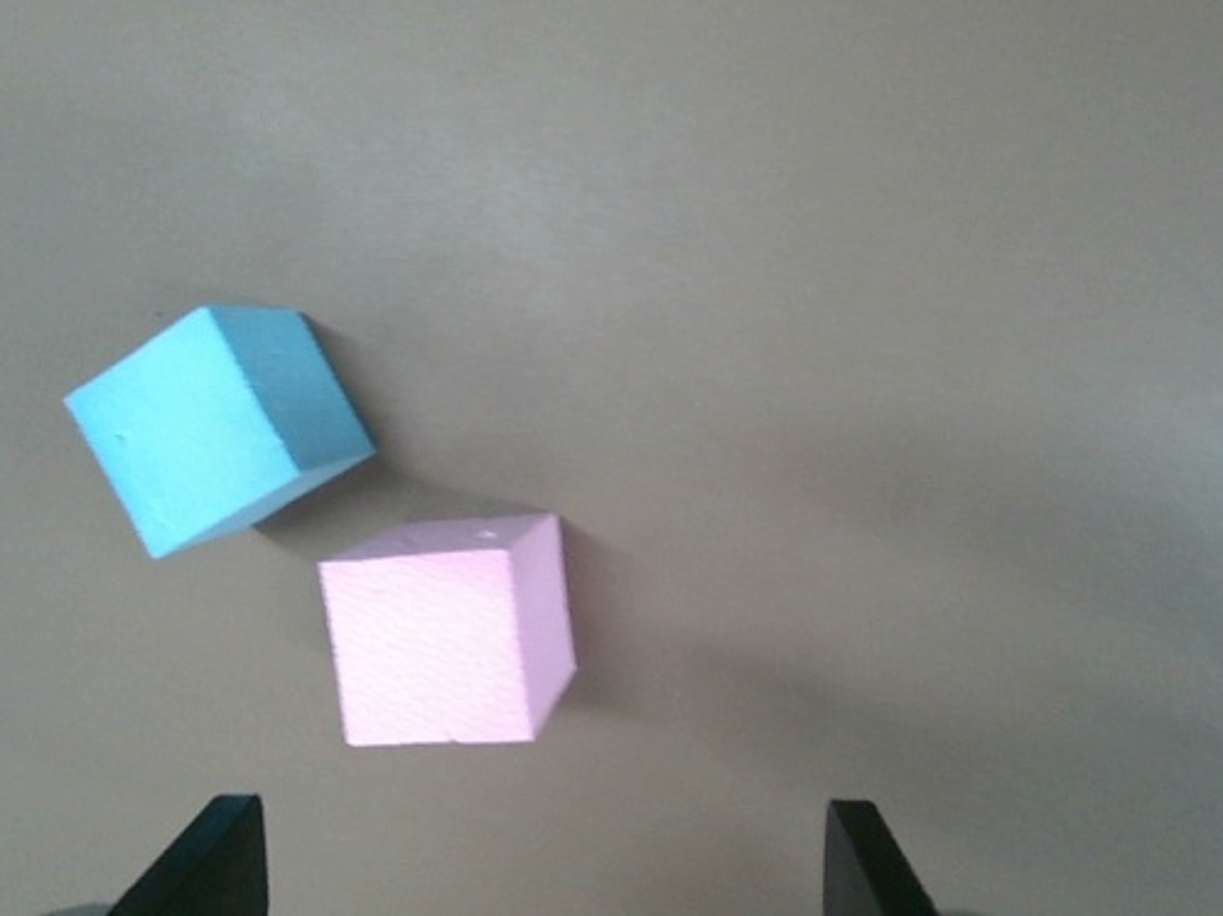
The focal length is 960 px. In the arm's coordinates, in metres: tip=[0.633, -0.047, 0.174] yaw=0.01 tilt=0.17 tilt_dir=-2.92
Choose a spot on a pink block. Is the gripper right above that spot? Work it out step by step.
Pink block: at (453, 644)
Where the gripper would land: (658, 606)
Gap right in the image ≈ -0.056 m
Gap up in the image ≈ 0.003 m
Image right, in the arm's axes = (cos(yaw), sin(yaw)) = (cos(0.01), sin(0.01)) = (1.000, 0.010)
Image up, in the arm's axes = (-sin(yaw), cos(yaw)) = (-0.010, 1.000)
Move = gap right × image right + gap up × image up = -0.056 × (1.000, 0.010) + 0.003 × (-0.010, 1.000) = (-0.056, 0.002) m
Goal = tip + move = (0.633, -0.047) + (-0.056, 0.002) = (0.577, -0.045) m
Length of the move = √((-0.056)² + 0.002²) = 0.056 m
Lined up (within 0.02 m)? 0.056 ≥ 0.02, so no
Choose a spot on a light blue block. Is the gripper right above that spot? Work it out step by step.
Light blue block: at (222, 421)
Where the gripper would land: (658, 606)
Gap right in the image ≈ -0.127 m
Gap up in the image ≈ 0.071 m
Image right, in the arm's axes = (cos(yaw), sin(yaw)) = (cos(0.01), sin(0.01)) = (1.000, 0.010)
Image up, in the arm's axes = (-sin(yaw), cos(yaw)) = (-0.010, 1.000)
Move = gap right × image right + gap up × image up = -0.127 × (1.000, 0.010) + 0.071 × (-0.010, 1.000) = (-0.128, 0.070) m
Goal = tip + move = (0.633, -0.047) + (-0.128, 0.070) = (0.505, 0.023) m
Length of the move = √((-0.128)² + 0.070²) = 0.146 m
Lined up (within 0.02 m)? 0.146 ≥ 0.02, so no
